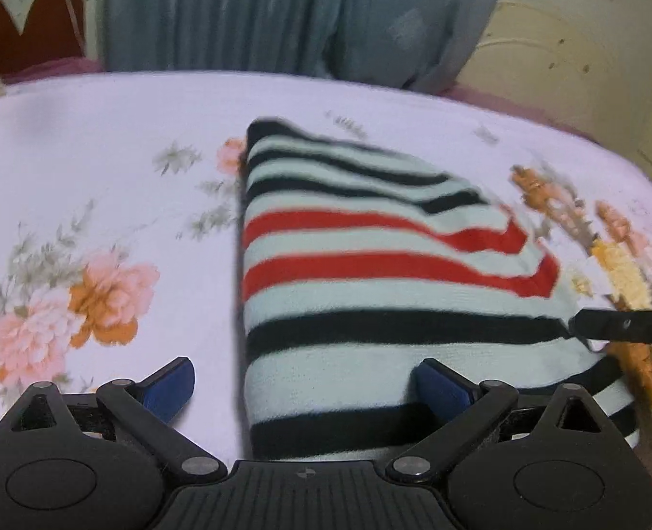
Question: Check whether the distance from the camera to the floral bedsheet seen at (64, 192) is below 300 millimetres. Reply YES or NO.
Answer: YES

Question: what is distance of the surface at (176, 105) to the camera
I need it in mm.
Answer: 335 millimetres

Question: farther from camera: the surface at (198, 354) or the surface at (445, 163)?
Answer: the surface at (445, 163)

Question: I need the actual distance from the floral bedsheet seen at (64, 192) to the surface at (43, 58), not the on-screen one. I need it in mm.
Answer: 1556 millimetres

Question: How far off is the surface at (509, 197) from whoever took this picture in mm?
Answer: 346 millimetres

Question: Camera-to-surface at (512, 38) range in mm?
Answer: 1346 millimetres

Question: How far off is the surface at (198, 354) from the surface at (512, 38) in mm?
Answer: 1917 millimetres

